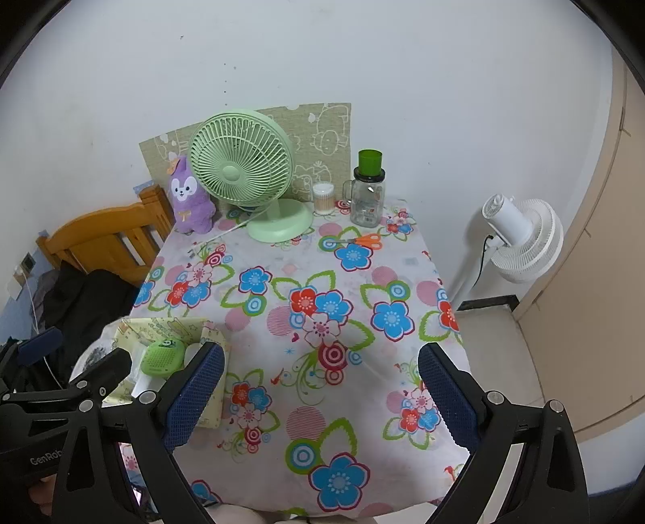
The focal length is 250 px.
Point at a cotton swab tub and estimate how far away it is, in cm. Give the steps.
Pixel: (323, 198)
Edge pixels: (322, 182), (323, 215)
Size in pixels = sqrt((323 - 322)^2 + (215 - 182)^2) = 33 px
Physical size: about 8.7 cm
Depth = focal length * physical size / size in pixels = 250 * 8.7 / 33 = 65.9 cm
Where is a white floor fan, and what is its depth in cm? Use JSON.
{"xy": [520, 238], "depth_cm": 54.7}
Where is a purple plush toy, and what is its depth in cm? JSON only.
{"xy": [189, 198], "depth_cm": 56.3}
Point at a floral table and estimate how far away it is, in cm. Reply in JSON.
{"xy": [322, 290], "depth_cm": 48.3}
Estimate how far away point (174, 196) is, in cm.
56.7
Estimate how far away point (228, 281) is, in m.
0.514
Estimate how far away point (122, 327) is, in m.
0.334
